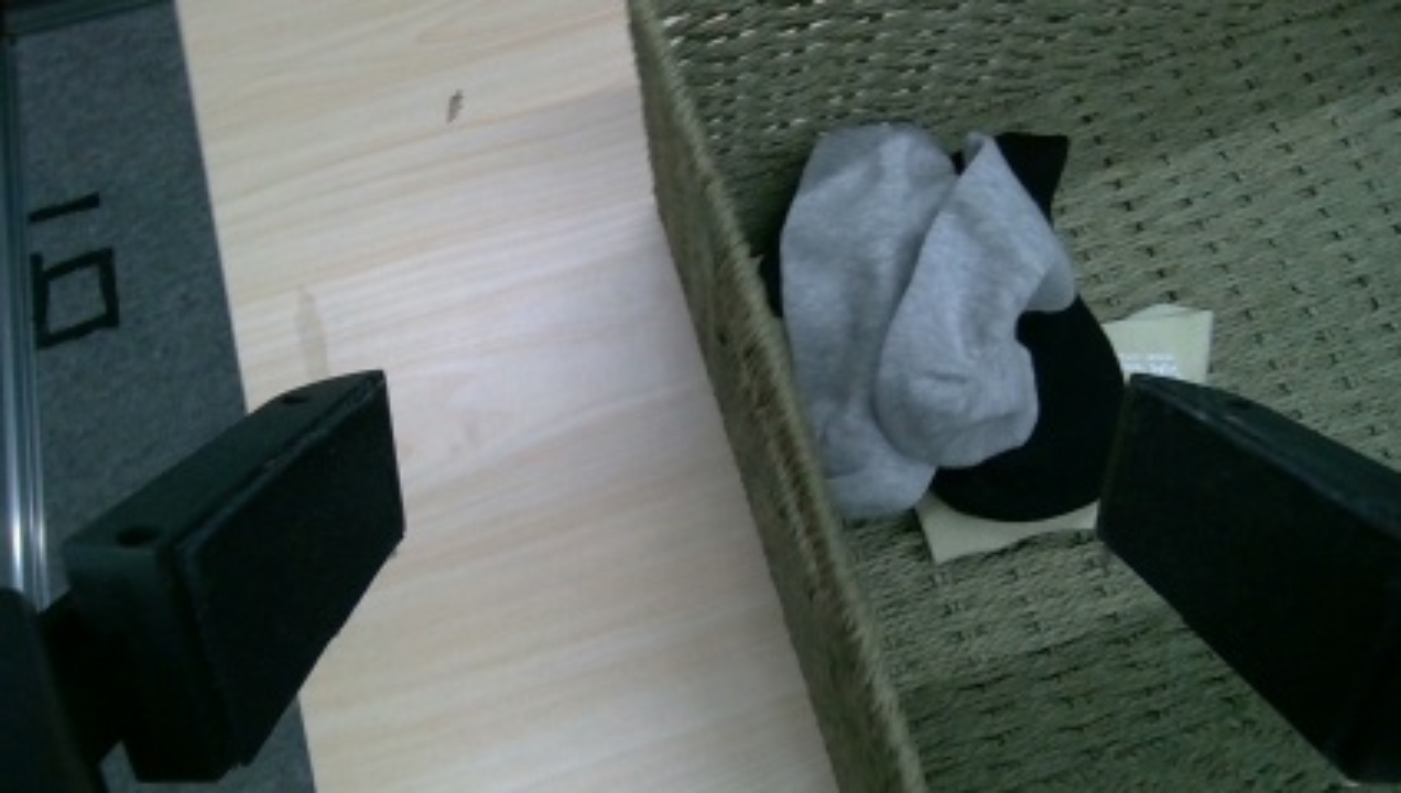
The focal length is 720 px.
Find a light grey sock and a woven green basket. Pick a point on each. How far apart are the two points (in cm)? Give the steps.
Light grey sock: pixel (877, 173), depth ≈ 24.9 cm
Woven green basket: pixel (1009, 672), depth ≈ 25.2 cm
Gap in the image plane ≈ 18.2 cm
Depth gap = 25.2 − 24.9 = 0.3 cm
Total distance = √(gap in the image plane² + depth gap²) = √(18.2² + 0.3²) = 18.2 cm
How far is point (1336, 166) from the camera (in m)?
0.298
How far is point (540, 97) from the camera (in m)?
0.318
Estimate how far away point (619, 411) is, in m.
0.284
